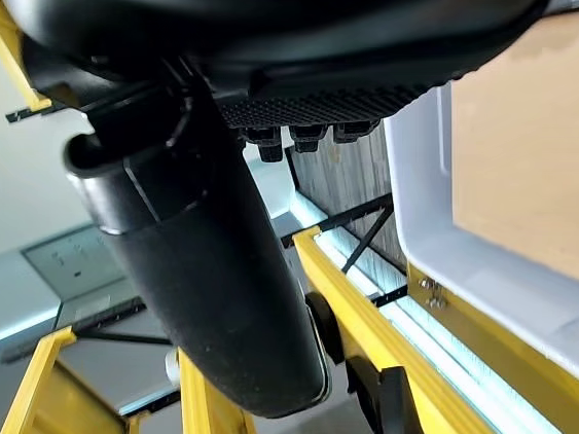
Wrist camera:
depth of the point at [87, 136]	61 millimetres
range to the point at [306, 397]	93 millimetres
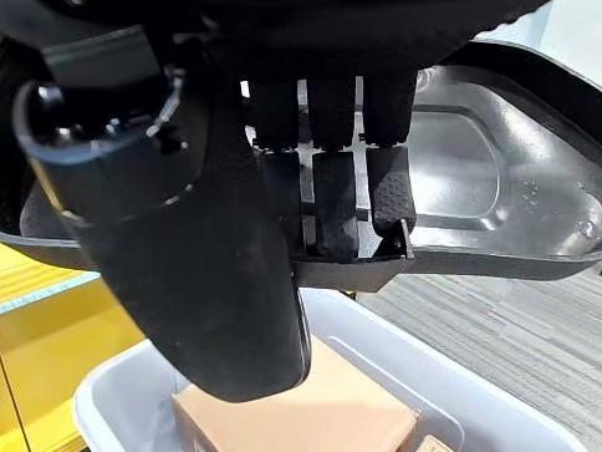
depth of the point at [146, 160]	54 millimetres
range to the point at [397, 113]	104 millimetres
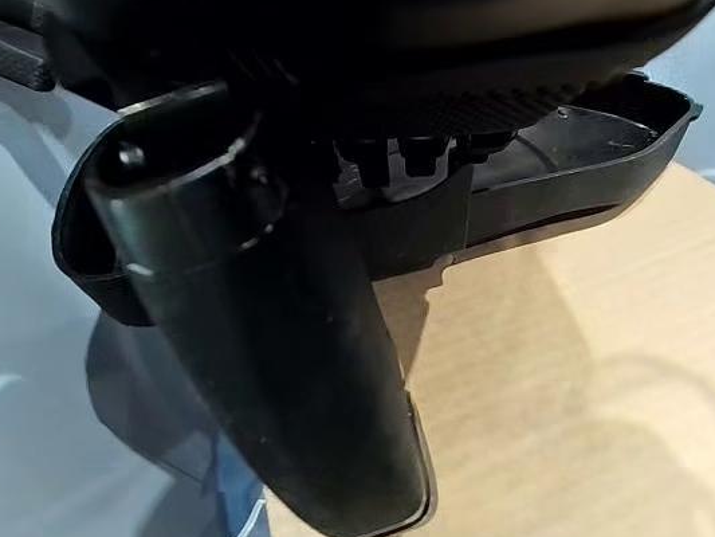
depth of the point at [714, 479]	103 millimetres
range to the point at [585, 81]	65 millimetres
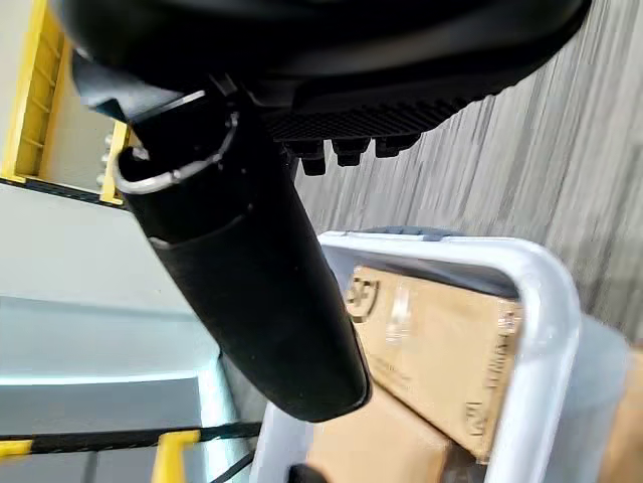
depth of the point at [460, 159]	888 millimetres
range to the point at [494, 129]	805 millimetres
